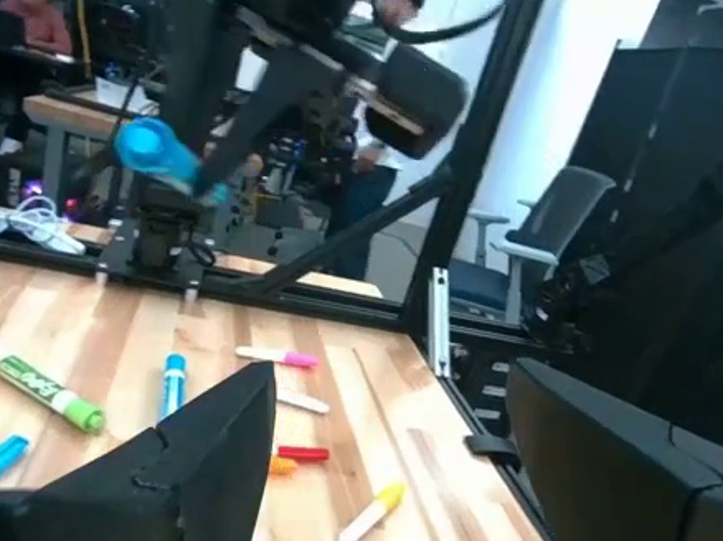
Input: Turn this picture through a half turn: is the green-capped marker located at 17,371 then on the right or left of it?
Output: right
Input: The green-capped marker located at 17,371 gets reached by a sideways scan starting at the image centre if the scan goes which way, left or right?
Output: left
